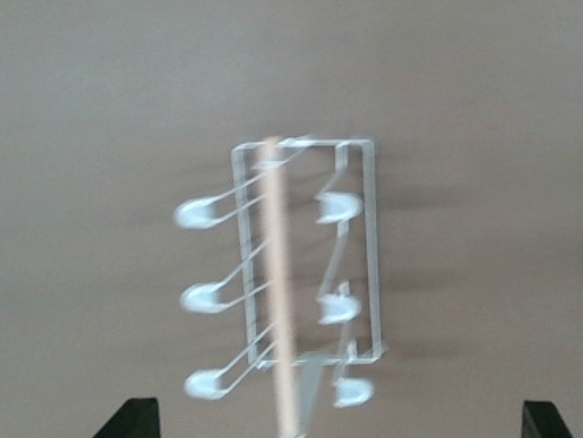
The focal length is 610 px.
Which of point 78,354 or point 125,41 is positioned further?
point 78,354

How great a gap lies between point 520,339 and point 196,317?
0.340m

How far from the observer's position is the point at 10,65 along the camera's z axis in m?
0.649

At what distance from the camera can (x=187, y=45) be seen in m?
0.615

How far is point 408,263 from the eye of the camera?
61.7cm

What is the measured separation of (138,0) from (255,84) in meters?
0.138

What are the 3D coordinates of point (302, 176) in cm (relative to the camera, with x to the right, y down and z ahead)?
(1.2, -4.3, 61.8)

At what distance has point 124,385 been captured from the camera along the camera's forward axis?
69.5 cm

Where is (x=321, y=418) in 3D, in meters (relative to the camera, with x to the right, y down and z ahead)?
(0.033, 0.214, 0.665)

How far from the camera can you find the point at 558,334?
604mm

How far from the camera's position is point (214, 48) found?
2.004 feet

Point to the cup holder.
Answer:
[289, 294]

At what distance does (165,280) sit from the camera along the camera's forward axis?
664 mm

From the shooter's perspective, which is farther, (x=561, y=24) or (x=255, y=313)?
(x=255, y=313)

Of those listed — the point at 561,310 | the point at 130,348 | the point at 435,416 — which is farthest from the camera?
the point at 130,348

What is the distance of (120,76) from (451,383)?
0.460 m

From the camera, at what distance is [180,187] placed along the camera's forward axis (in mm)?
643

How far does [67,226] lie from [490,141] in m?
0.442
